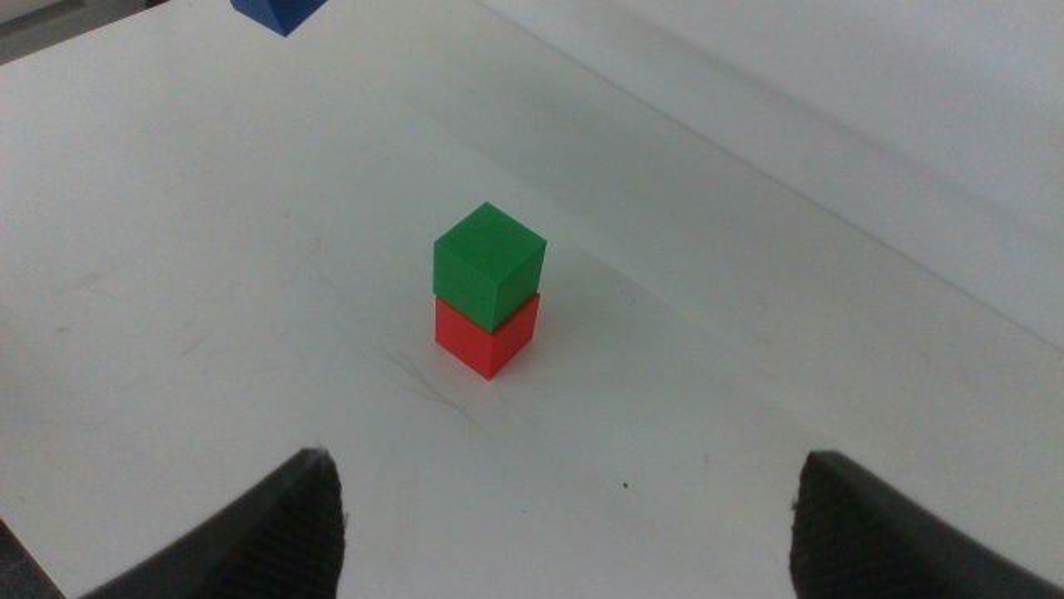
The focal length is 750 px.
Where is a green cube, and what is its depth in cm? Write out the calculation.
Location: (489, 252)
Edge pixels: (456, 307), (517, 222)
Size in pixels = sqrt((517 - 456)^2 + (307 - 222)^2) = 105 px
Physical size: about 6.9 cm
Depth = focal length * physical size / size in pixels = 750 * 6.9 / 105 = 49.3 cm
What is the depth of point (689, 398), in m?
0.55
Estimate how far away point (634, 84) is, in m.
0.76
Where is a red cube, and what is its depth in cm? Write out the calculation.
Location: (482, 348)
Edge pixels: (436, 339), (532, 335)
Size in pixels = sqrt((532 - 436)^2 + (339 - 335)^2) = 96 px
Physical size: about 6.9 cm
Depth = focal length * physical size / size in pixels = 750 * 6.9 / 96 = 53.9 cm
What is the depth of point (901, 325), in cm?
61.8
